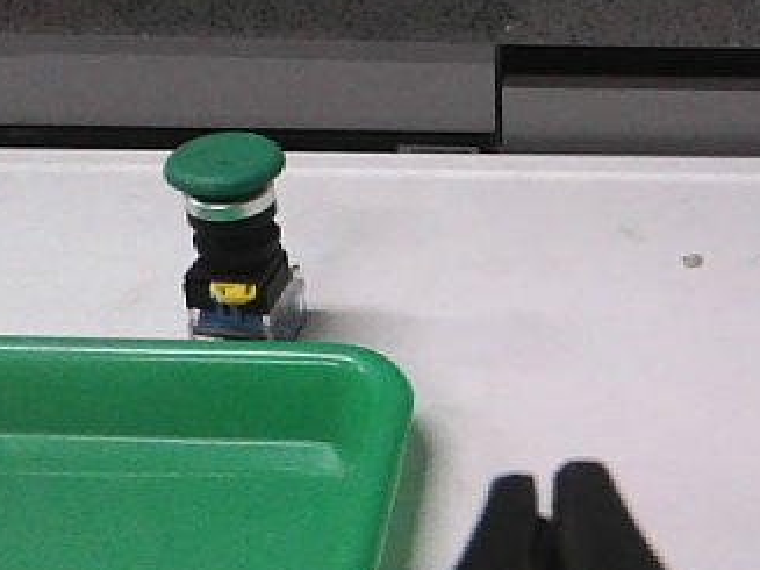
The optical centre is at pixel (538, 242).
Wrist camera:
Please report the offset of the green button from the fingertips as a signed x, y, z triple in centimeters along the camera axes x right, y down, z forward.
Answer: (-10.7, -5.7, 25.6)
